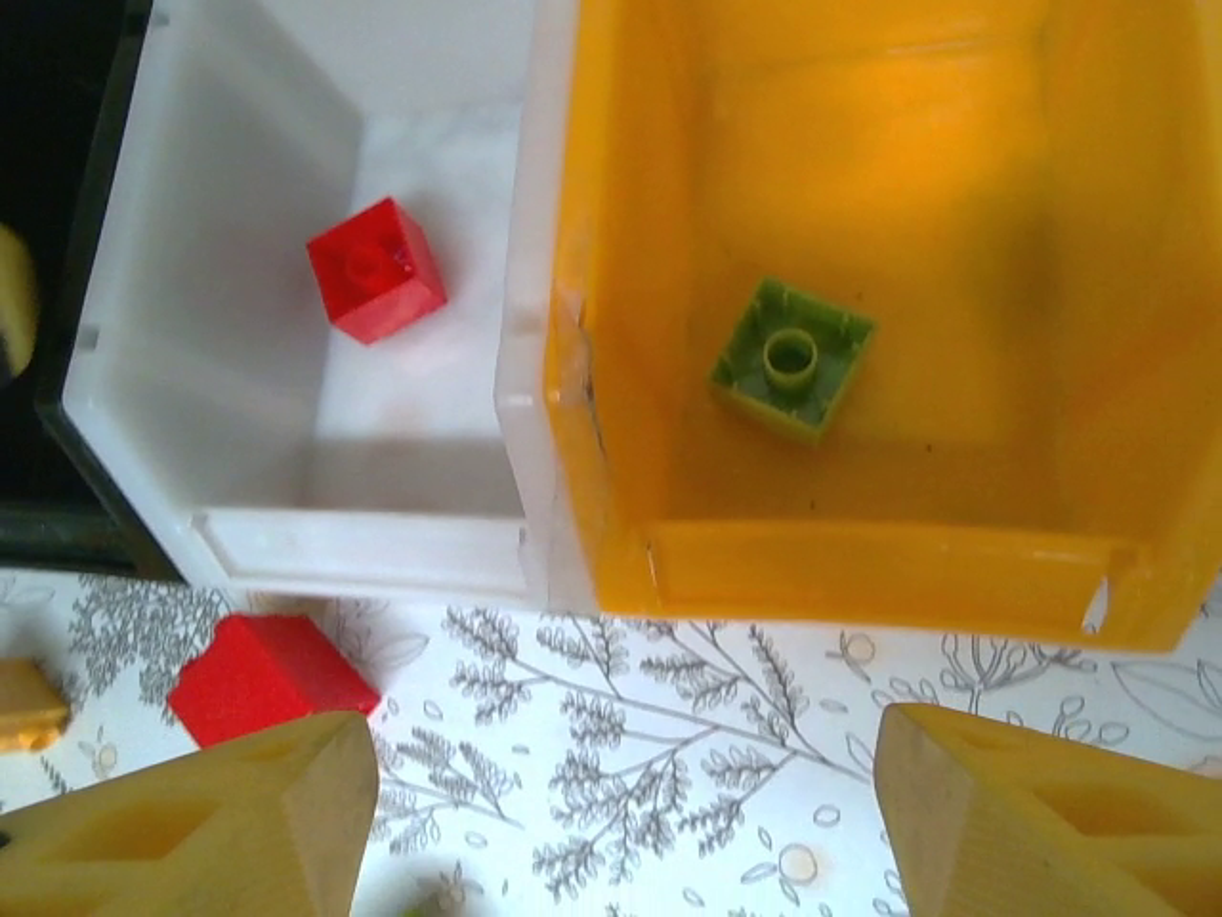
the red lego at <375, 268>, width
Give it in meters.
approx. 0.036 m
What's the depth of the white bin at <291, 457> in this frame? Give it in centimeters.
approx. 23.3 cm
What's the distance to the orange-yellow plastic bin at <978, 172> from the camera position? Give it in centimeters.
approx. 20.4 cm
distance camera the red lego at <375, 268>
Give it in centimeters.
approx. 22.4 cm
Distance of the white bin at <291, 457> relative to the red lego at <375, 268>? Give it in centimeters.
approx. 6.5 cm
